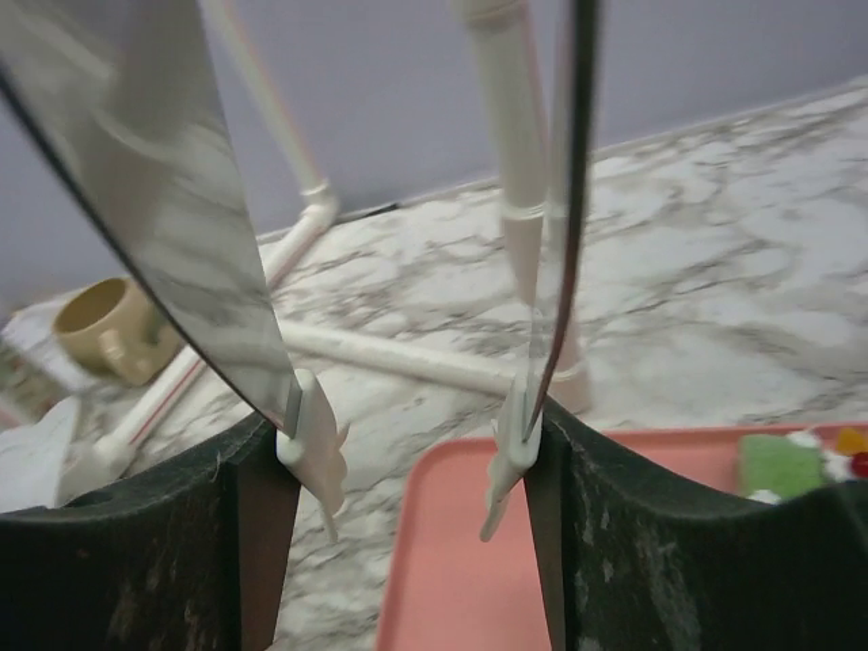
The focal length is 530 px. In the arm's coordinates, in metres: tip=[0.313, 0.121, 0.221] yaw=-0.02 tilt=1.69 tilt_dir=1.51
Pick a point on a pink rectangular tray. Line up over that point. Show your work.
Pink rectangular tray: pixel (463, 593)
Spot straight below the gripper: (551, 634)
Offset right in the picture ≈ -0.048 m
Offset up in the picture ≈ 0.026 m
Picture right, in the arm's axes = (cos(yaw), sin(yaw)) = (cos(-0.02), sin(-0.02)) = (1.000, -0.020)
Picture up, in the arm's axes = (-sin(yaw), cos(yaw)) = (0.020, 1.000)
Move = offset right · picture right + offset up · picture up = -0.048 · (1.000, -0.020) + 0.026 · (0.020, 1.000) = (-0.047, 0.027) m
New position = tip + move = (0.313, 0.121) + (-0.047, 0.027) = (0.266, 0.148) m
Length of the move = √((-0.047)² + 0.027²) = 0.054 m
Lined up to begin with (within 0.02 m)? 0.054 ≥ 0.02, so no
